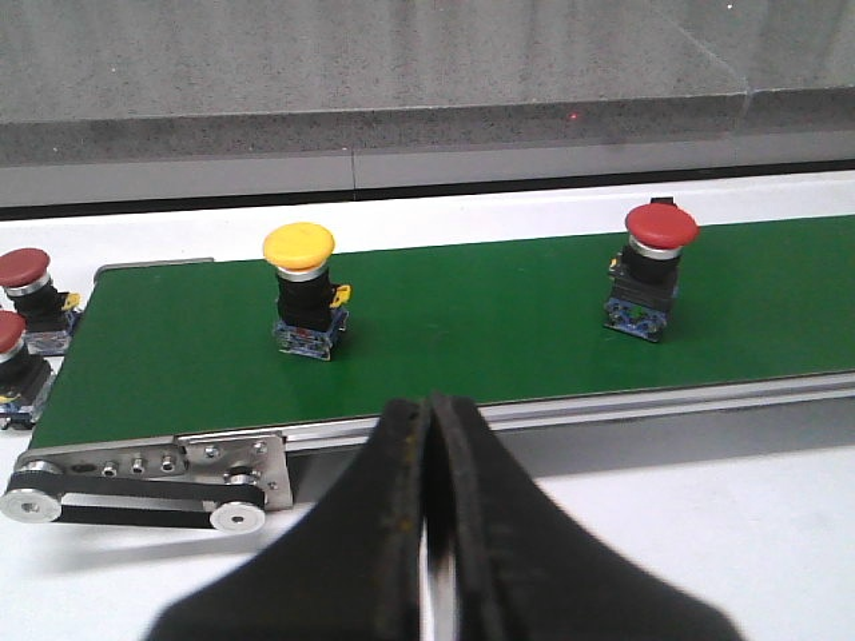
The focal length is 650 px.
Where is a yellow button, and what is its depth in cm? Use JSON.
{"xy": [298, 246], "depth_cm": 34.2}
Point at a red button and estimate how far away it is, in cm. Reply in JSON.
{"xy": [660, 226], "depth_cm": 36.1}
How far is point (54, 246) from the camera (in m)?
0.58
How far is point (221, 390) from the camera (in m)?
0.36
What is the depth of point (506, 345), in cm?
39.2
